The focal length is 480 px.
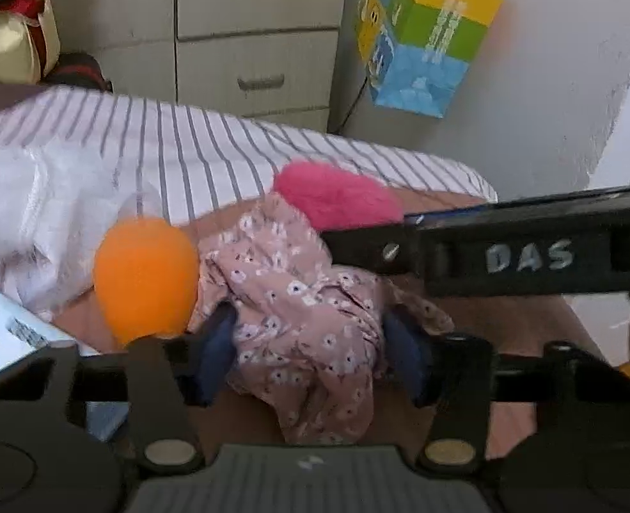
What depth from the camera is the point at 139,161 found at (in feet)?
0.851

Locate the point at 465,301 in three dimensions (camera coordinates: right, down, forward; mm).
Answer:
(68, 21, 207)

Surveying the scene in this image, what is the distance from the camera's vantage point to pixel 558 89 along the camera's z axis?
17.97 inches

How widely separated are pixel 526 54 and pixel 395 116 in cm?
35.4

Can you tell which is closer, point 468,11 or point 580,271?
point 580,271

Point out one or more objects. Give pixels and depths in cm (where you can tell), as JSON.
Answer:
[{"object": "white mesh puff", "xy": [2, 198]}, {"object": "colourful bag", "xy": [424, 32], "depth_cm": 50.3}, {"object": "fluffy pink plush", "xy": [341, 195], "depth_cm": 18.6}, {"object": "pink floral cloth", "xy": [302, 320], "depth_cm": 12.7}, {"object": "orange soft ball", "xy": [146, 278], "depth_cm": 14.6}]

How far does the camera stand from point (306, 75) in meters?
0.959

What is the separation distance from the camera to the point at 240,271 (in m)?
0.143

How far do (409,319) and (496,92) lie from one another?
52.5 cm

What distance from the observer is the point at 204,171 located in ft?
0.811

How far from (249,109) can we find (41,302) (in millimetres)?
871

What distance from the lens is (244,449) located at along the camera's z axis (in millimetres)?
63

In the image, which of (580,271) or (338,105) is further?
(338,105)

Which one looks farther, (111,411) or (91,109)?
(91,109)

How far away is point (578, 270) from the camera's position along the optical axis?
88 millimetres

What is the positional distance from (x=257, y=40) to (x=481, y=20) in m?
0.505

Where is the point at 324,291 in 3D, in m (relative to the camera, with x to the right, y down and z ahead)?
(0.003, 0.010, 0.136)

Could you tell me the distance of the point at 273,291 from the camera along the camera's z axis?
0.439 feet
